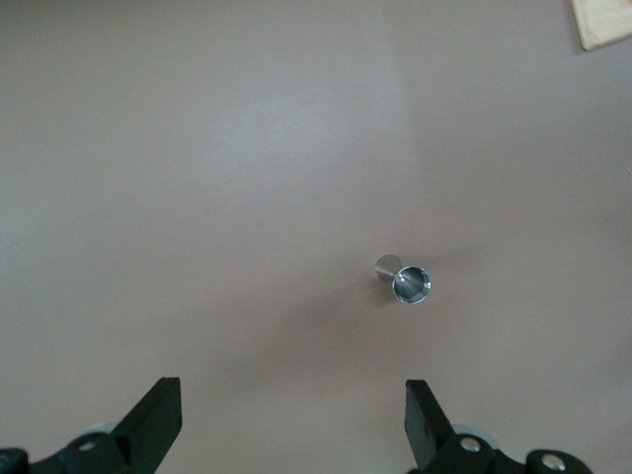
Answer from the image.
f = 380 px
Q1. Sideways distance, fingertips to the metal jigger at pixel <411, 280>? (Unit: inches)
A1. right by 5.0 in

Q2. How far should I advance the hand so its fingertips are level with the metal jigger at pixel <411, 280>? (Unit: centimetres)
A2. approximately 32.0 cm

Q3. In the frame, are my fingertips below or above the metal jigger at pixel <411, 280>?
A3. below

